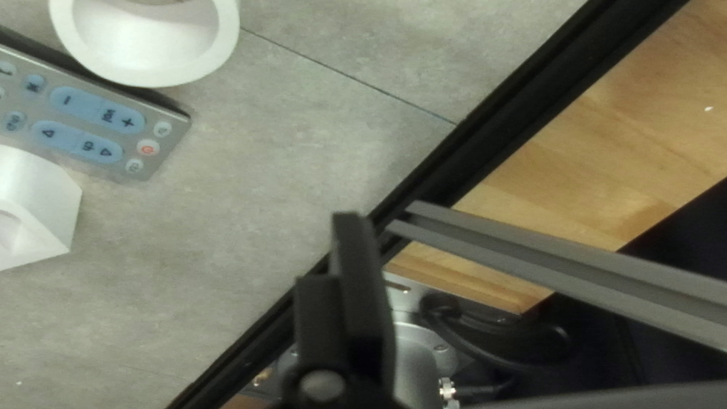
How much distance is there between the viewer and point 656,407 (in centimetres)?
8.7

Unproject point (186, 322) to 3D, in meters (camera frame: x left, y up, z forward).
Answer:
(0.117, -0.078, 0.497)

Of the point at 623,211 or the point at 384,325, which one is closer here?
the point at 384,325

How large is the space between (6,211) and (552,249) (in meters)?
0.237

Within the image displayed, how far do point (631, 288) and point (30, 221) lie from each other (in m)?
0.258

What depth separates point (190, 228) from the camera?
423mm

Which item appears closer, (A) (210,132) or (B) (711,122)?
(A) (210,132)

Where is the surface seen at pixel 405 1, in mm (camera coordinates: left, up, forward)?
(-17, 83, 320)

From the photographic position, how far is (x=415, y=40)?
0.335m

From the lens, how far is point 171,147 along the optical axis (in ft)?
1.143

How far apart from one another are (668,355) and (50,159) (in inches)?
14.09

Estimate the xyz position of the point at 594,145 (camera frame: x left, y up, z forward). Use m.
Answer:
(-0.115, 0.030, 0.398)

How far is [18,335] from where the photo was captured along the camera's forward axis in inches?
19.63

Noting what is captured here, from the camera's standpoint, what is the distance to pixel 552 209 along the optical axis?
43.4cm

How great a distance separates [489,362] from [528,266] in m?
0.191

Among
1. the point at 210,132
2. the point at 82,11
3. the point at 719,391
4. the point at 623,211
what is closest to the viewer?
the point at 719,391

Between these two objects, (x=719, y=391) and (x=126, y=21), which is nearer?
(x=719, y=391)

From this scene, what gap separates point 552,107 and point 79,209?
0.805ft

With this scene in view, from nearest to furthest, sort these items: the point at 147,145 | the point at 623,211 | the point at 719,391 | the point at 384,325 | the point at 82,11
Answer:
the point at 719,391 < the point at 384,325 < the point at 82,11 < the point at 147,145 < the point at 623,211

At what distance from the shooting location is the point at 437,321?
0.489m

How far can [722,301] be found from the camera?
24.9 centimetres

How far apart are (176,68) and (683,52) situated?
0.224 metres

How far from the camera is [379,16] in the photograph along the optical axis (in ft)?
1.063
